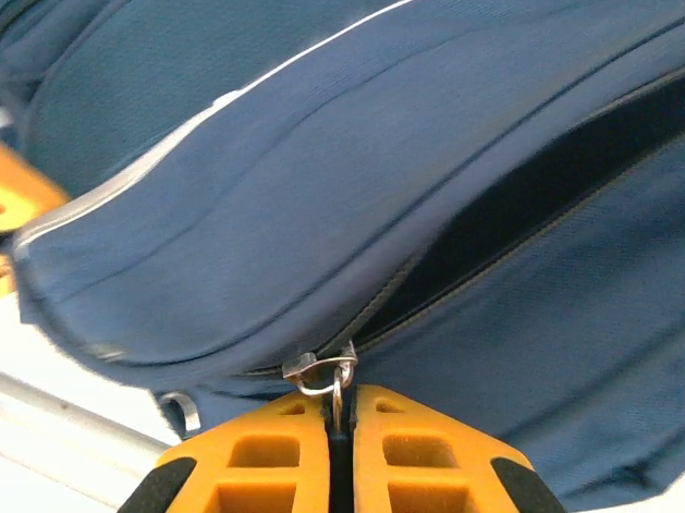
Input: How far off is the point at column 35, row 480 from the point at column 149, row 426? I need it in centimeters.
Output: 11.4 cm
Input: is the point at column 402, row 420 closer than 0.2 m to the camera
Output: yes
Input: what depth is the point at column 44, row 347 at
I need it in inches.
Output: 11.9 in
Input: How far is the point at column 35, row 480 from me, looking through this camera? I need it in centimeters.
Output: 31.4 cm
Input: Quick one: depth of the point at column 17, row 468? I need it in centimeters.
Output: 31.7 cm
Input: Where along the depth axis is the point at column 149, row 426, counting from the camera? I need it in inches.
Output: 11.2 in
